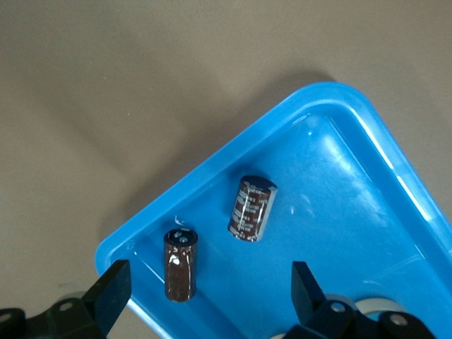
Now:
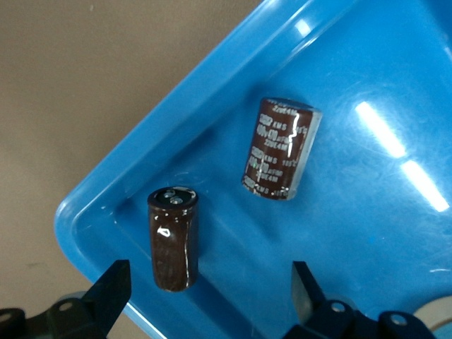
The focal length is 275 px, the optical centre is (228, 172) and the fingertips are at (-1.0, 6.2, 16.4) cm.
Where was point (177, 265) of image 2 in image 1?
[183, 284]
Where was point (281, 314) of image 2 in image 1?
[257, 320]
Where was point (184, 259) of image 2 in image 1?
[188, 279]
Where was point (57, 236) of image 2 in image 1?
[95, 264]
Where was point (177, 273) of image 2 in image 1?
[183, 289]
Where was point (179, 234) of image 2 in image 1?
[185, 263]
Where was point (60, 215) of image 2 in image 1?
[100, 250]
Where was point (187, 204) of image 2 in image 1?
[191, 242]
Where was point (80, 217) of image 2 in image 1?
[114, 251]
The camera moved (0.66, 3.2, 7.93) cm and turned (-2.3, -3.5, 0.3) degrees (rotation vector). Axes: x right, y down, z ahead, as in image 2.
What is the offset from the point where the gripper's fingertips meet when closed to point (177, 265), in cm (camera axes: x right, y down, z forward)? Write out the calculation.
In image 1: (183, 284)
Lens distortion: small
Corrected for the turn = (183, 284) rotated by (2.3, 3.5, -0.3) degrees = (201, 271)
Parallax in x = 201 − 177 = 24 px
Pixels from centre = 201 − 228 = -27 px
Depth = (focal length × move right − pixels from centre × move ahead) ÷ parallax = (275 × 0.66 − (-27) × 7.93) ÷ 24 = (181.5 − (-214.11)) ÷ 24 = 395.61 ÷ 24 = 16.5 cm
Right of the camera = (x − centre x) × depth ÷ focal length = (177 − 228) × 16.5 ÷ 275 = -3.1 cm
Down from the camera = (y − centre y) × depth ÷ focal length = (265 − 172) × 16.5 ÷ 275 = 5.6 cm
From the fingertips = (right, down, depth) − fingertips = (-3.1, 5.6, 16.5) − (-1.0, 6.2, 16.4) = (-2.1, -0.6, 0.1) cm
Between the fingers? maybe
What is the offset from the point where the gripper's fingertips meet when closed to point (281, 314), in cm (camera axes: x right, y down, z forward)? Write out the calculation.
In image 1: (257, 320)
Lens distortion: small
Corrected for the turn = (257, 320) rotated by (2.3, 3.5, -0.3) degrees = (274, 307)
Parallax in x = 274 − 281 = -7 px, too small to triangulate
Depth by eye ≈ 20.0 cm
Right of the camera ≈ 3.9 cm
Down from the camera ≈ 10.5 cm
From the fingertips = (right, down, depth) − fingertips = (3.9, 10.5, 20.0) − (-1.0, 6.2, 16.4) = (4.9, 4.3, 3.6) cm
Between the fingers? no
